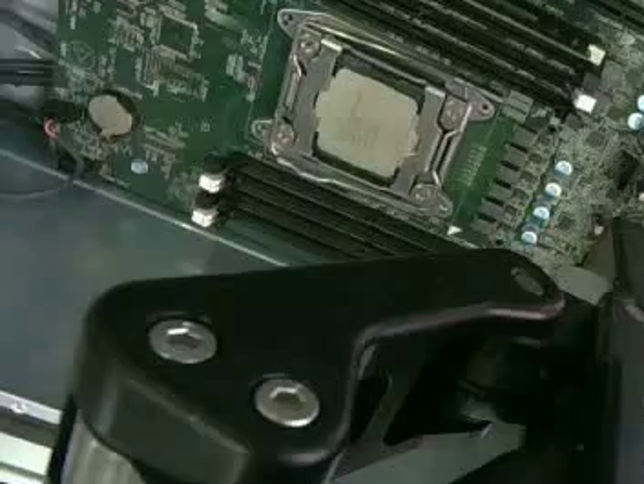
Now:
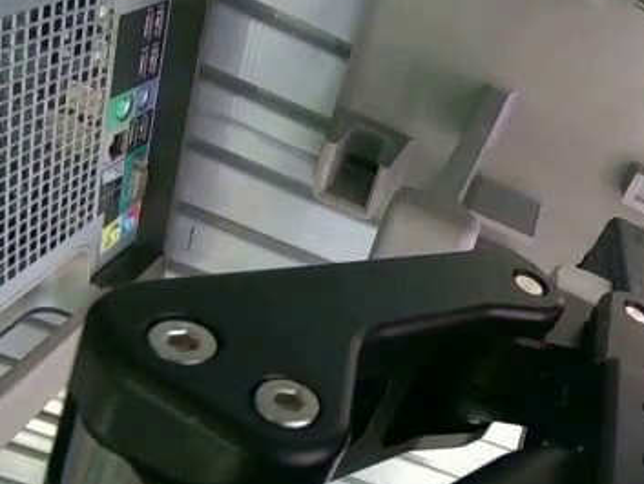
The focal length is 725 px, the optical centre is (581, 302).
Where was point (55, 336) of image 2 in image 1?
hidden
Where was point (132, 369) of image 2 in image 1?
on the gripper
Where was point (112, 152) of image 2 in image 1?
out of view
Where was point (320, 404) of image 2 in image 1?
on the gripper
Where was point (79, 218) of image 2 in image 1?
out of view
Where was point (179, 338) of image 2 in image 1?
on the gripper
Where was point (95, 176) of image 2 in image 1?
out of view
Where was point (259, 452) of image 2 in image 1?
on the gripper
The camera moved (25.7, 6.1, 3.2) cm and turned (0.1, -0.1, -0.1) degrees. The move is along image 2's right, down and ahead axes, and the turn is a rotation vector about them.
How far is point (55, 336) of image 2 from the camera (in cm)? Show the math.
Same point in image 1: hidden, so can't triangulate
Estimated depth ~ 31.4 cm
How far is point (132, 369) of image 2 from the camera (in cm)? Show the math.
Same point in image 1: it moves with the camera, so can't triangulate
Estimated depth ~ 6.7 cm
